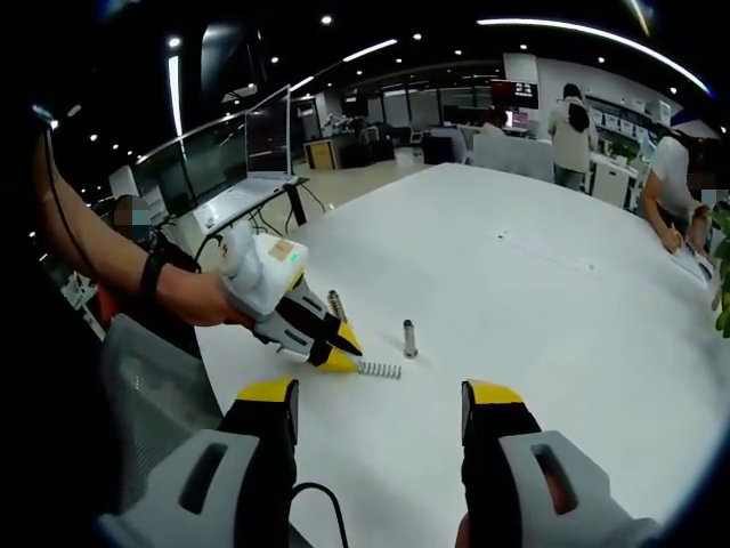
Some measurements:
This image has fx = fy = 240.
Input: camera to the spot at (x=574, y=317) distance pls
(Unit: m) Leave out the unit.
Output: 0.268
Input: how about the spot at (x=261, y=283), is it farther than 0.1 m from the camera
Output: yes
Input: Say how far the spot at (x=261, y=295) is from the spot at (x=322, y=384). (Unit: m) Leave out the unit.
Output: 0.143
Input: How far is it from the spot at (x=574, y=317) over to the spot at (x=261, y=283), in m? Leave out the unit.
Output: 0.407
Input: What's the 3D distance the spot at (x=492, y=264) to the spot at (x=491, y=305), in m? Leave out the unit.
Output: 0.106
Input: Tell me the distance from the camera to the spot at (x=492, y=264). (Unit: m) Leave out the unit.
Output: 0.399
Input: What's the range from the camera to the spot at (x=261, y=295), in m? Leave out the unit.
Output: 0.189
